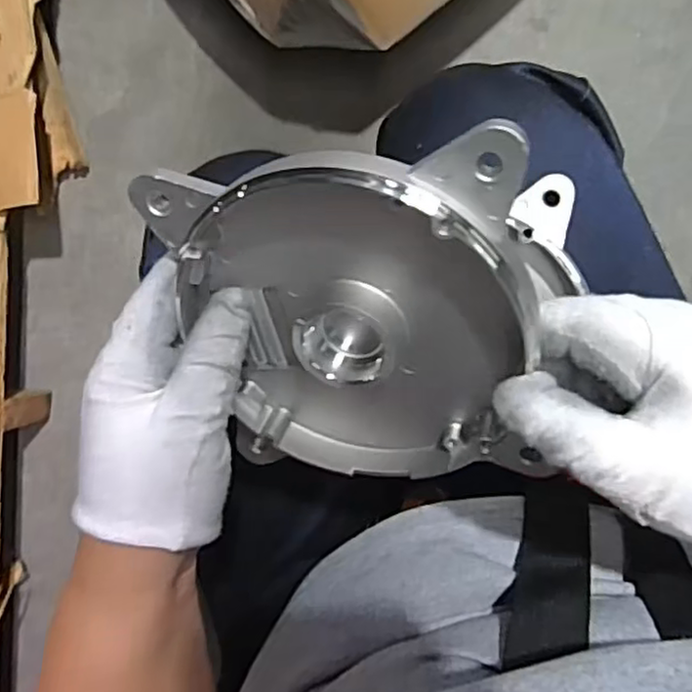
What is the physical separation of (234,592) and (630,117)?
627mm

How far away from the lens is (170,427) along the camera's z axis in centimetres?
25.5

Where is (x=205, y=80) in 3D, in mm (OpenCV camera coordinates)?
(-162, -308, 769)

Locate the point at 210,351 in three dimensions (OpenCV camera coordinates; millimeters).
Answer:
(-53, 2, 266)

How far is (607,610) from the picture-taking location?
0.993ft

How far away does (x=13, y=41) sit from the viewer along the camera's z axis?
0.689 metres

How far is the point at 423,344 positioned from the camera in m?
0.263

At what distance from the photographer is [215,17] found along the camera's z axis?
29.85 inches

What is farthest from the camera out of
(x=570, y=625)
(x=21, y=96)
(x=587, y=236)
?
(x=21, y=96)

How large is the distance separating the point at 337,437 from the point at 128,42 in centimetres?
65.9

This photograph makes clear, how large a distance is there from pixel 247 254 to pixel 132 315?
0.051m

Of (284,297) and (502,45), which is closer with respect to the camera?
(284,297)

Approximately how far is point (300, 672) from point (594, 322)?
232 mm

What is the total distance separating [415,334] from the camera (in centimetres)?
26.1

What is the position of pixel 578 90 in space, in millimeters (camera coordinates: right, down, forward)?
(136, -150, 385)

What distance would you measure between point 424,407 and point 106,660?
0.521 ft

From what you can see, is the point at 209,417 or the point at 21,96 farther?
the point at 21,96

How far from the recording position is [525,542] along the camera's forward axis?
1.109 feet

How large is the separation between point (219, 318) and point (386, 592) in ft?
0.542

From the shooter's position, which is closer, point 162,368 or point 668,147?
point 162,368

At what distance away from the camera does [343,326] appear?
0.275 m

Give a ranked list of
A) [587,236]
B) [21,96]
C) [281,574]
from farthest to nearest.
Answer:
[21,96]
[281,574]
[587,236]

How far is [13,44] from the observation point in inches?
27.16
